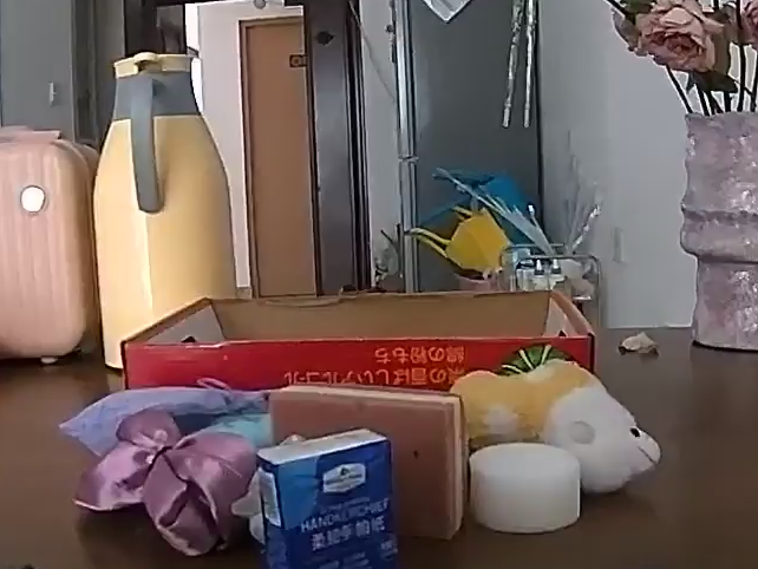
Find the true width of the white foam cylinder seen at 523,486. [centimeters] Probably around 6 centimeters.
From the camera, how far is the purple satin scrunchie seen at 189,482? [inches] The depth is 17 inches.
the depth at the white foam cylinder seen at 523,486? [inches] 17 inches.
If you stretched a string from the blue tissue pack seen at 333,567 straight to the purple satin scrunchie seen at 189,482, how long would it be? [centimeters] I get 11 centimeters.
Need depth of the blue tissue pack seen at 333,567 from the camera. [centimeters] Its depth is about 35 centimeters.
